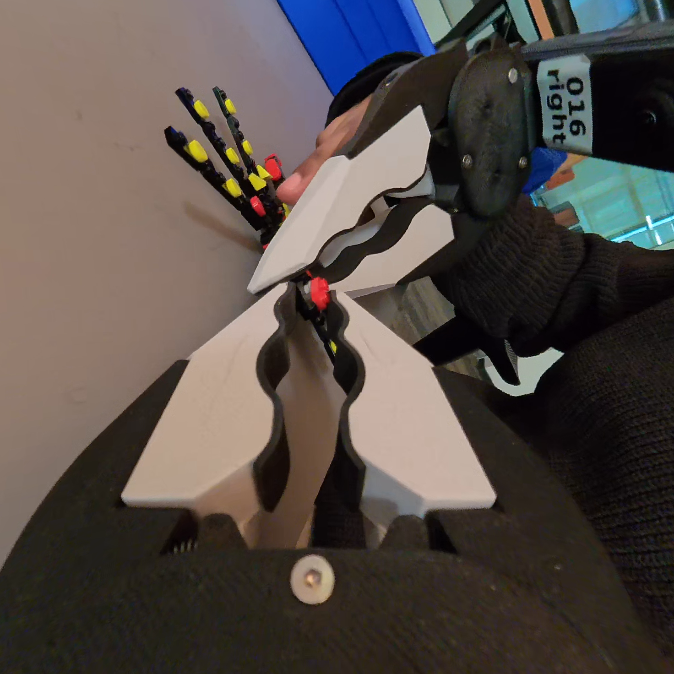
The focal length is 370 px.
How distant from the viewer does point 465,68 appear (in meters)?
0.153

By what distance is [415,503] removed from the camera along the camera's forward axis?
2.60 inches

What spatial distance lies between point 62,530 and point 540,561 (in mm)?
75

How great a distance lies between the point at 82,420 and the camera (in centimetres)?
11.8

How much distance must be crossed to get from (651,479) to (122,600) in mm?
242

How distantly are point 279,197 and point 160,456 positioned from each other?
0.140m

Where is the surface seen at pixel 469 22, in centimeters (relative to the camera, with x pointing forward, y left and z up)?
(134.1, -47.4, 114.3)

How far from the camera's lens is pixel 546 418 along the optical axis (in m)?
0.278

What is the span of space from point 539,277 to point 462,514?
333mm

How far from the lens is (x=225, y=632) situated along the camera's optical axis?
45 millimetres

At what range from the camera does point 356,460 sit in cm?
7.2

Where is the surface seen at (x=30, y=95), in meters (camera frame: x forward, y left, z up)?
(0.137, 0.121, 0.095)

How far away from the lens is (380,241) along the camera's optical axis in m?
0.173

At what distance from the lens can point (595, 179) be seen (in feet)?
16.077

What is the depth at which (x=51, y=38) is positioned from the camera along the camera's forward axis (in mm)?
152

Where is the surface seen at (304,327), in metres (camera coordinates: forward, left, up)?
(0.233, 0.022, 0.006)
